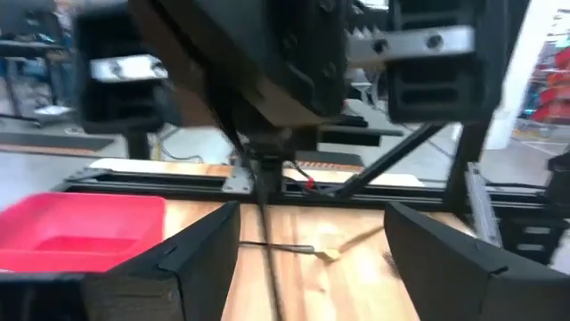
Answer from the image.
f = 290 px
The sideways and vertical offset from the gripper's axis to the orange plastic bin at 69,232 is 0.32 m to the left and 0.18 m down.
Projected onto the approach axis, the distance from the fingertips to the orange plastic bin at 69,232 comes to 0.25 m.
